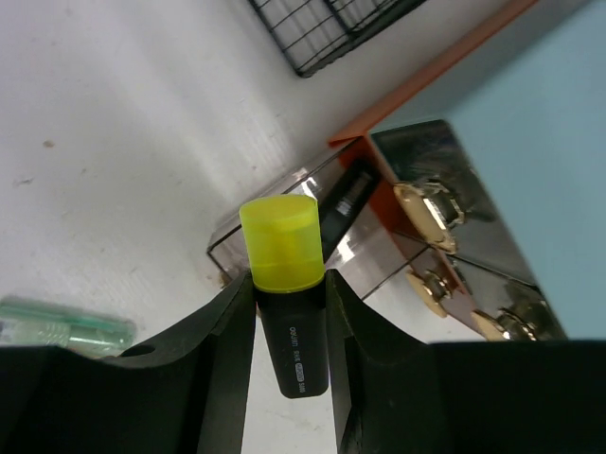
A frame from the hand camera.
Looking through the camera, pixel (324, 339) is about 14 cm away.
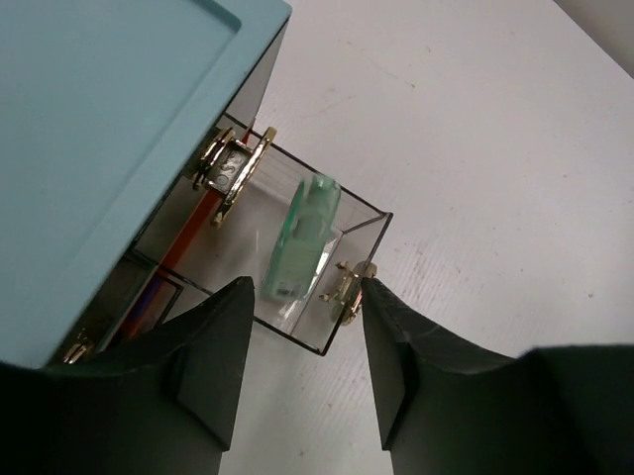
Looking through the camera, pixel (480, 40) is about 32 cm away.
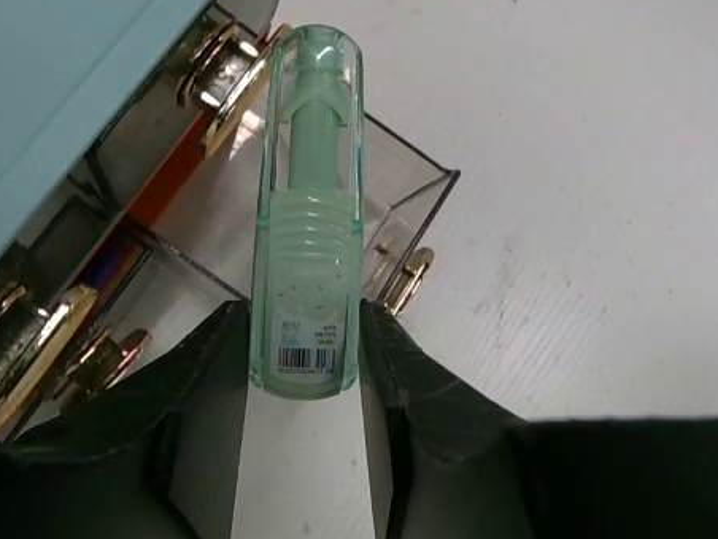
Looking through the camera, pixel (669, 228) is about 33 cm away.
